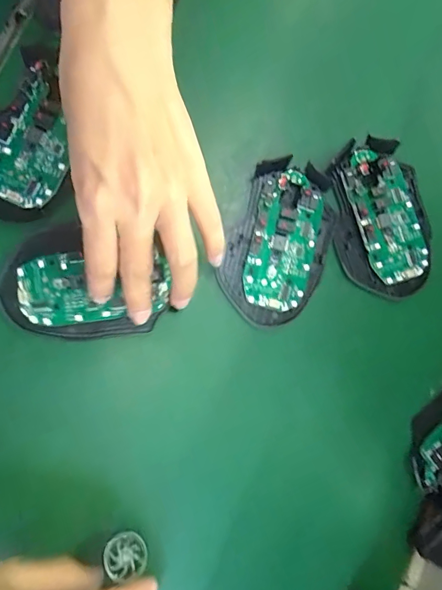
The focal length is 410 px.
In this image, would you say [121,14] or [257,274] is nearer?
[121,14]

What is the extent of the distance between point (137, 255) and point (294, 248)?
0.120m

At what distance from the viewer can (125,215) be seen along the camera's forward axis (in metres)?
0.201

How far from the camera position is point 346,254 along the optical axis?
0.299 metres

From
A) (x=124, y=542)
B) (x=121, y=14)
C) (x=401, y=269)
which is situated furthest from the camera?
(x=401, y=269)

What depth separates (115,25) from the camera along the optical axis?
0.182 metres

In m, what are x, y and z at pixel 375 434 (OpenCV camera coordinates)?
(0.117, 0.105, 0.307)

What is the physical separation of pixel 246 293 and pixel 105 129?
0.455 feet

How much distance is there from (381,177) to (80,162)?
8.51 inches

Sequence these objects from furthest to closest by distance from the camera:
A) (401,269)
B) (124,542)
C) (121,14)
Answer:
1. (401,269)
2. (124,542)
3. (121,14)

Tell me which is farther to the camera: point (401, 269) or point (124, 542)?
point (401, 269)

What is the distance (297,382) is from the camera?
0.335 meters

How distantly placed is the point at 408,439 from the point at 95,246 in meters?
0.257

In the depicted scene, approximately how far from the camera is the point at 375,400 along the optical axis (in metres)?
0.313

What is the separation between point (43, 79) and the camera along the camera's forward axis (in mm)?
267

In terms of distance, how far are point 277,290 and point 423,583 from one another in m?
0.231

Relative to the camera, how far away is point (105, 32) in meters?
0.182

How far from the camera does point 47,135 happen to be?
0.881 feet

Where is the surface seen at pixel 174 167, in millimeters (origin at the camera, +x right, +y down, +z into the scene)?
(-23, -64, 205)

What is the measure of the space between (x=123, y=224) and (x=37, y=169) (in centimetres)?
10.6

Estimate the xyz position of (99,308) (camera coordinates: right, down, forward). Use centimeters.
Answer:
(-7.9, 0.9, 26.3)

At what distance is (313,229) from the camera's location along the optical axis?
291 mm

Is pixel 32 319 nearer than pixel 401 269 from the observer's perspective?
Yes
